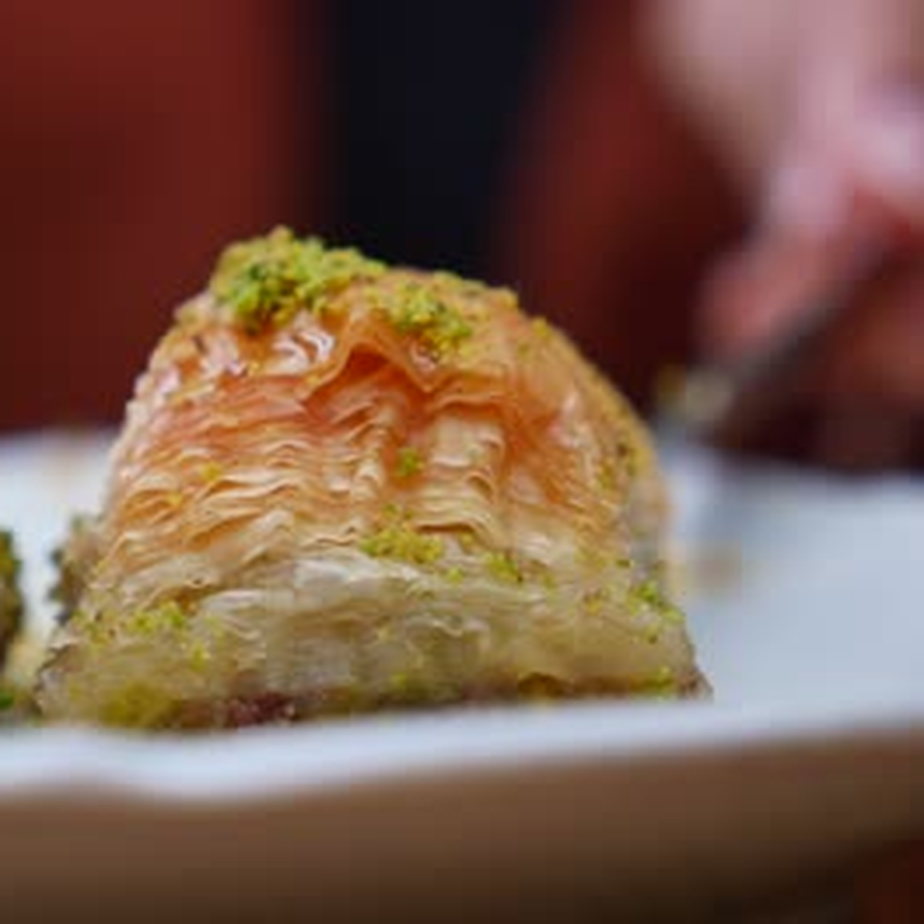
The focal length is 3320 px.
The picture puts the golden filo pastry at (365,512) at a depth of 234 millimeters.
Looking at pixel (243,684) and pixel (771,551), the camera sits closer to pixel (243,684).
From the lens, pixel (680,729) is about 193 millimeters away.
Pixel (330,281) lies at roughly 251 millimeters from the camera.
